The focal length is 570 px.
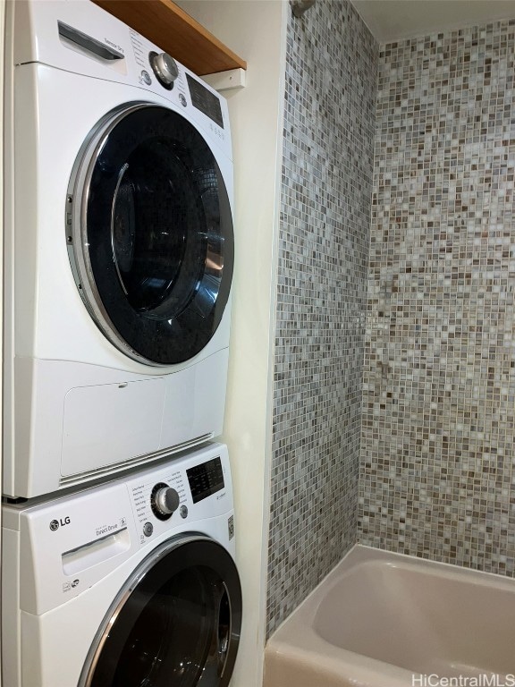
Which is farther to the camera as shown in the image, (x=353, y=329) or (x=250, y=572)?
(x=353, y=329)

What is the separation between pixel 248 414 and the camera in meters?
1.53

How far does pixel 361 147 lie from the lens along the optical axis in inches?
80.0

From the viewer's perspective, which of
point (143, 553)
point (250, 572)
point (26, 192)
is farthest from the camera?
point (250, 572)

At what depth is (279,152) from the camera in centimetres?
149

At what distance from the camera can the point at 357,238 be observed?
6.70 feet

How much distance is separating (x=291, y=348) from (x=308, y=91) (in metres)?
0.74

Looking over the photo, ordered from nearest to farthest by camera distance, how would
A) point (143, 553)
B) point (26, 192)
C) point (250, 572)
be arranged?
point (26, 192), point (143, 553), point (250, 572)

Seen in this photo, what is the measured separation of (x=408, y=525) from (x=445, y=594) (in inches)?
10.2

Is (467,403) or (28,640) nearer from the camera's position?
(28,640)

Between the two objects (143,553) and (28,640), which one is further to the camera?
(143,553)

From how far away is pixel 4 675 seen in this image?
1.00m

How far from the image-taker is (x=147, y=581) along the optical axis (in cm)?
116

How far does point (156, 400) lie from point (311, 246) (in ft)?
2.34

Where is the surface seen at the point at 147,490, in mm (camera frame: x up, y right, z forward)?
(-315, -237, 1217)

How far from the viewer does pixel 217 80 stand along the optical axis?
154 centimetres

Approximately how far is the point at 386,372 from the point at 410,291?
1.04 feet

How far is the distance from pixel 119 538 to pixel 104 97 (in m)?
0.86

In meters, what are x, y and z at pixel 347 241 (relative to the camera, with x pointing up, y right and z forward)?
(0.35, 0.31, 1.96)

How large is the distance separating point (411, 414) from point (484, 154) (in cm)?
96

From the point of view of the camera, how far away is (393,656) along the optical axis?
1894mm

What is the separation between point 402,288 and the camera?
83.5 inches

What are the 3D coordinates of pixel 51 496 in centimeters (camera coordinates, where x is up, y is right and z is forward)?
(-29, -39, 106)
